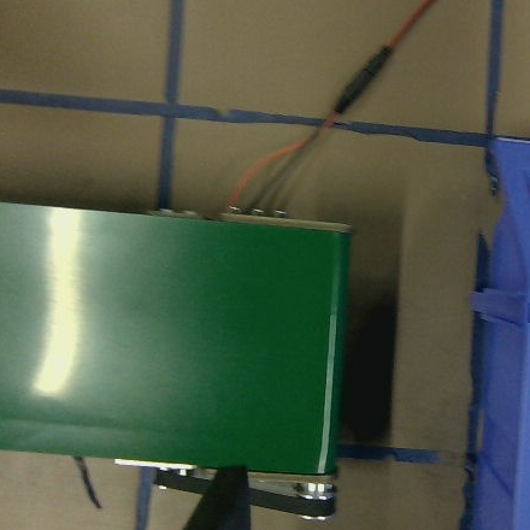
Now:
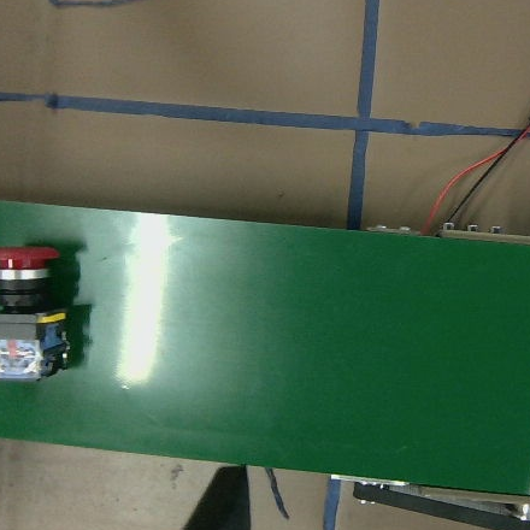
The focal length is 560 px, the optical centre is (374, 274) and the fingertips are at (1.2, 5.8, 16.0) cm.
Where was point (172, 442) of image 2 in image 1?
out of view
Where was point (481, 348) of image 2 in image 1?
[264, 330]
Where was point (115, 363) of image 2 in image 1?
out of view
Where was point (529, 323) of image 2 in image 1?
[311, 305]
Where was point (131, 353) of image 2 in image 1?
out of view
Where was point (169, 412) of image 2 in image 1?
out of view
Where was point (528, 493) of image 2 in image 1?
[312, 471]
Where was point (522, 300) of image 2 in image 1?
[304, 283]
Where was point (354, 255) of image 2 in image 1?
[134, 238]
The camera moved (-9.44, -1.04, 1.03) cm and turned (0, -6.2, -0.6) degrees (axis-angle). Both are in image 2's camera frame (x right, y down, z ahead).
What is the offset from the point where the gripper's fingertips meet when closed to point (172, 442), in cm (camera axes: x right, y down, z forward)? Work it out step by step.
Match in image 1: out of view, so can't triangulate
Depth by eye ≈ 34.7 cm
Right of the camera = (x - centre x) × depth / focal length = (172 - 374) × 34.7 / 560 = -12.5 cm
Down from the camera = (y - centre y) × depth / focal length = (442 - 274) × 34.7 / 560 = 10.4 cm
From the fingertips = (right, down, depth) - fingertips = (-12.5, 10.4, 34.7) - (1.2, 5.8, 16.0) = (-13.7, 4.6, 18.7) cm
Would closing now pinch that exact spot? no
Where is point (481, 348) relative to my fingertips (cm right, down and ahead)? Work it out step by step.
Match in image 1: (264, 330)
Lens distortion: small
Without the rotation = (264, 330) rotated by (0, 6.2, 0.6) degrees = (325, 328)
Disparity in x = 325 - 481 = -156 px
Pixels from centre = 325 - 374 = -49 px
Depth = (focal length × move right - pixels from centre × move ahead) / disparity = (560 × (-9.44) - (-49) × 1.03) / (-156) = (-5286.4 - (-50.47)) / (-156) = -5235.93 / (-156) = 33.6 cm
Right of the camera = (x - centre x) × depth / focal length = (481 - 374) × 33.6 / 560 = 6.4 cm
Down from the camera = (y - centre y) × depth / focal length = (348 - 274) × 33.6 / 560 = 4.4 cm
From the fingertips = (right, down, depth) - fingertips = (6.4, 4.4, 33.6) - (1.2, 5.8, 16.0) = (5.2, -1.4, 17.6) cm
Would closing now pinch that exact spot? no
